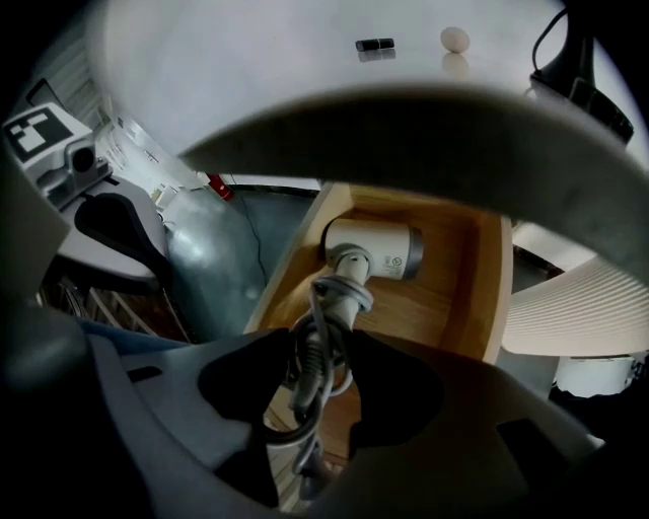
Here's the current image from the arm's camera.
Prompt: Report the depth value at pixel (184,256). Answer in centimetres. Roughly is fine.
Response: The estimated depth of pixel (184,256) from the camera is 145 centimetres.

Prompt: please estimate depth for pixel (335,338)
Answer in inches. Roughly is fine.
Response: Pixel (335,338) is at a depth of 4 inches.

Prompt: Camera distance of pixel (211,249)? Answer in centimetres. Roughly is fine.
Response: Pixel (211,249) appears at a camera distance of 131 centimetres.

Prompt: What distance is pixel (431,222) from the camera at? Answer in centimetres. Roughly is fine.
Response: From the viewpoint of this photo, pixel (431,222) is 21 centimetres away.

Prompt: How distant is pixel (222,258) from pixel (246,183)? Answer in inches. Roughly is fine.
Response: The vector from pixel (246,183) to pixel (222,258) has a length of 29 inches.

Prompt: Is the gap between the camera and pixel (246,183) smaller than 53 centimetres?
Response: no

